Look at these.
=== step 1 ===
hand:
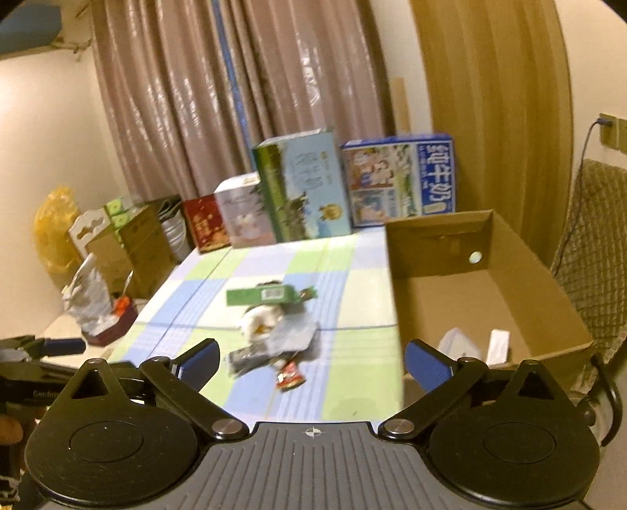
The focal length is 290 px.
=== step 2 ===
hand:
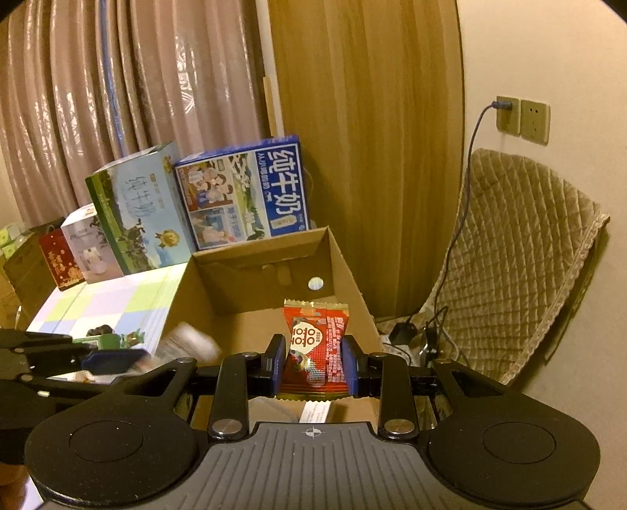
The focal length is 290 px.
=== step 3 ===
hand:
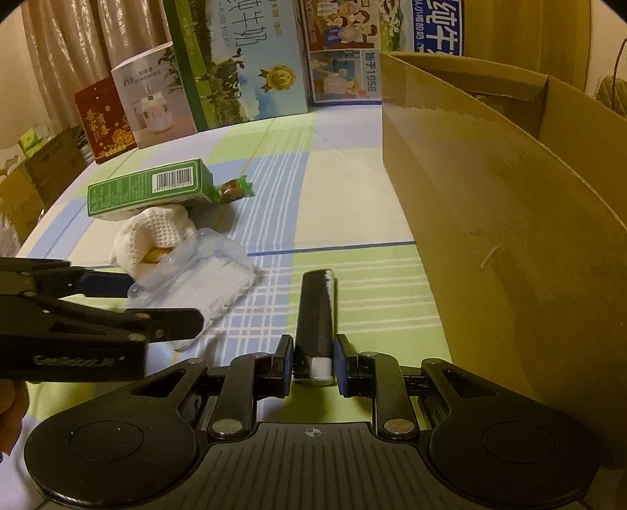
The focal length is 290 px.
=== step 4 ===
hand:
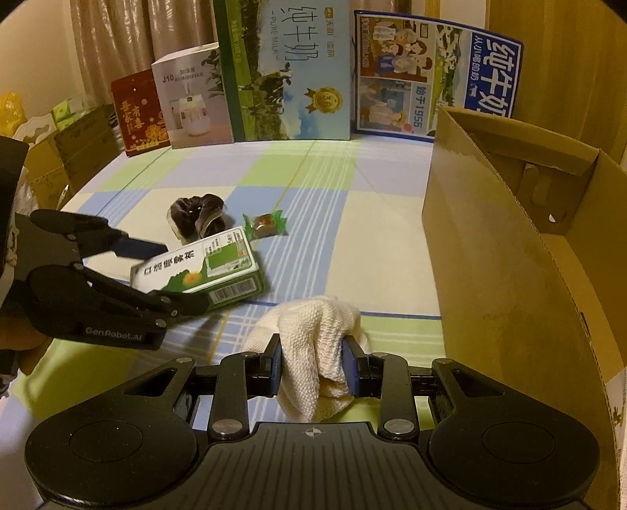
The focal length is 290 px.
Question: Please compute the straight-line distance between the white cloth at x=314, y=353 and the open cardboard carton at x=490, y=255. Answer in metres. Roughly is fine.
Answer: 0.10 m

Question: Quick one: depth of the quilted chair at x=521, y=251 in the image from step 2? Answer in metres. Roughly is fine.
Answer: 0.49 m

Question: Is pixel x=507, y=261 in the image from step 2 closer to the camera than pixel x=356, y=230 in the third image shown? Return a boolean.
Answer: false

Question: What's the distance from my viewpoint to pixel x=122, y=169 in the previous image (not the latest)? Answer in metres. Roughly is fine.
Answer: 0.41 m

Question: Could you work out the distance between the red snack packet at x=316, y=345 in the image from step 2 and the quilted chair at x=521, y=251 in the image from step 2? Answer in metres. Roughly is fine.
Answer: 0.56 m

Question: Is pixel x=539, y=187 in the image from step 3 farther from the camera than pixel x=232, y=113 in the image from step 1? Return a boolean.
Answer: false

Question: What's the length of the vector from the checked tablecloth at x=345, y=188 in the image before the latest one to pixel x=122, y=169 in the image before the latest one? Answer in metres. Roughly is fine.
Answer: 0.40 m

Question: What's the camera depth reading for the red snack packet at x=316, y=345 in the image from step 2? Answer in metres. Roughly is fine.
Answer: 0.14 m

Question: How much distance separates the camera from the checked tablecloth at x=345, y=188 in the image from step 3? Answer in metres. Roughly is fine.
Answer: 0.28 m

